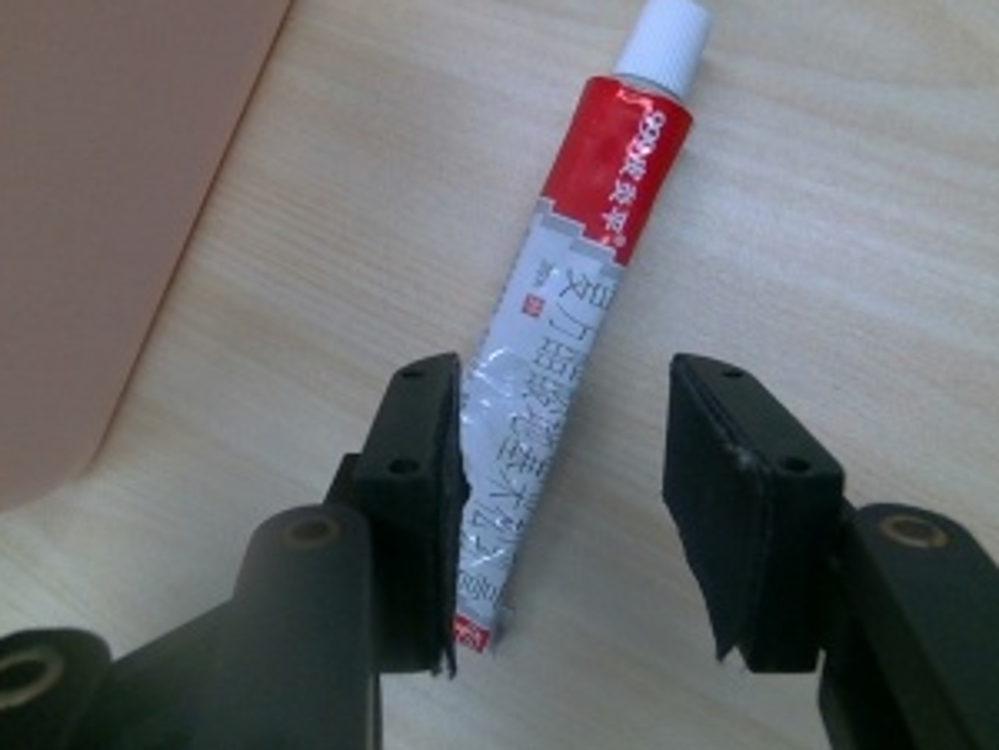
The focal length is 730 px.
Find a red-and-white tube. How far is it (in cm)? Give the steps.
Pixel: (634, 121)
Endpoints: (503, 294), (593, 328)
Size in the image = √((593 − 503)² + (328 − 294)²) = 96 px
Physical size ≈ 1.8 cm
Depth = focal length × physical size / size in the image = 730 × 1.8 / 96 = 13.7 cm
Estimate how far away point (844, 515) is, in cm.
7.3
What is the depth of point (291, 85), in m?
0.16
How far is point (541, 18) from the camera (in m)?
0.15
